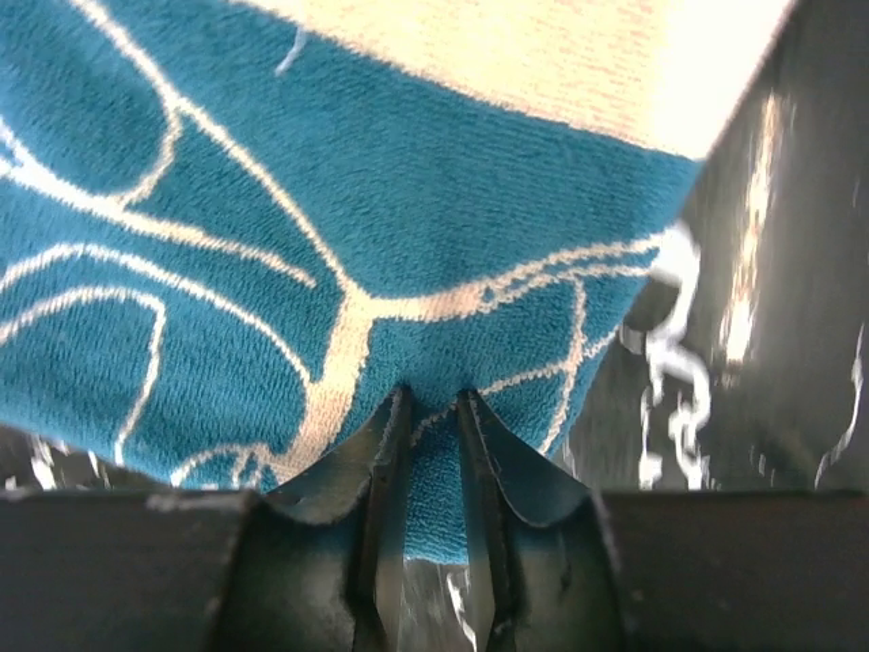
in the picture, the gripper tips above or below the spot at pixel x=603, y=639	Above.
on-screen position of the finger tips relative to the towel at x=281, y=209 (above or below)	Below.
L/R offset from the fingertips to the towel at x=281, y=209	0.036m left.
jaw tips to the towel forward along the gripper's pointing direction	0.023m.
